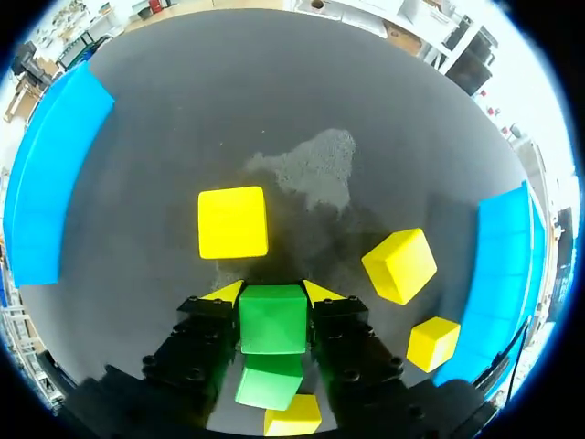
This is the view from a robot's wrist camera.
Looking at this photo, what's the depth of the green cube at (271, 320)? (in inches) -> Around 3.0 inches.
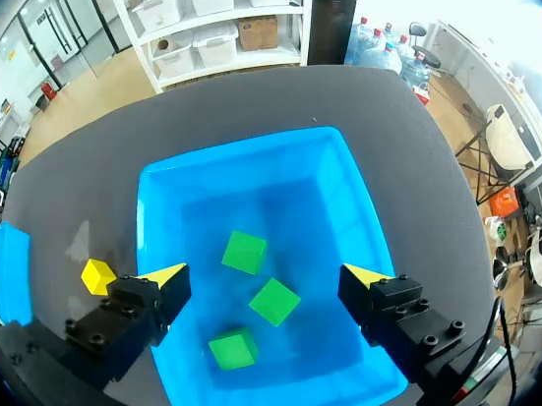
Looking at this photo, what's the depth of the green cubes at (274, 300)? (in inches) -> Around 5.7 inches.
